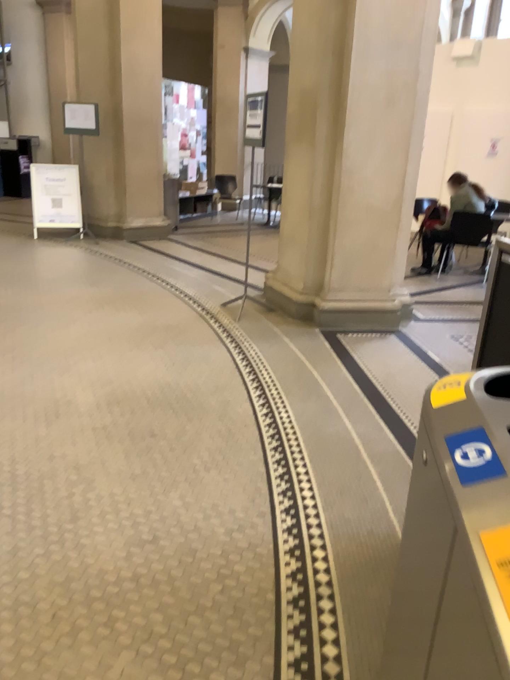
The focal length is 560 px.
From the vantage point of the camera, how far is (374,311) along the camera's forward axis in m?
4.80

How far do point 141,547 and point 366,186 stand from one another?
3366mm

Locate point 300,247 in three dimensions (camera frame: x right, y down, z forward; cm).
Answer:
(38, -79, 491)

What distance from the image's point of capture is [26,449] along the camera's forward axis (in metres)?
2.76

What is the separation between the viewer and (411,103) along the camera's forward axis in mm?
4270

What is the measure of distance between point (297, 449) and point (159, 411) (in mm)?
835

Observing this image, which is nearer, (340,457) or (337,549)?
(337,549)

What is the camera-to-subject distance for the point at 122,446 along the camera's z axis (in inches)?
111

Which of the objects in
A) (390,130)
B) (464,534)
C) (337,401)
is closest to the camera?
(464,534)

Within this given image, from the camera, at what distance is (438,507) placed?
94 centimetres

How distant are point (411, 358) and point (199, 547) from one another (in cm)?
254

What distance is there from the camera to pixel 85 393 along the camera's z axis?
3.36m

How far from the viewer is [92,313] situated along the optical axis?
476cm

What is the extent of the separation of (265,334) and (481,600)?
3845 millimetres

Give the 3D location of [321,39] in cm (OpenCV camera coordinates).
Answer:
(51, -231, 436)

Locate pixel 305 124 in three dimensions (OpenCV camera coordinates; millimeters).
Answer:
(407, -1759, 4637)

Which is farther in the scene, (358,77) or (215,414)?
(358,77)

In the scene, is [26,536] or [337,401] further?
[337,401]

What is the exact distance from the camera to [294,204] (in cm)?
489

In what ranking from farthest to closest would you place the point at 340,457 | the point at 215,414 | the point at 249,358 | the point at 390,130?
the point at 390,130 > the point at 249,358 > the point at 215,414 > the point at 340,457

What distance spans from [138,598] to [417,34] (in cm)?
412

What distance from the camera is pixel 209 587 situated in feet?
6.44

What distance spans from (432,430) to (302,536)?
4.28 feet
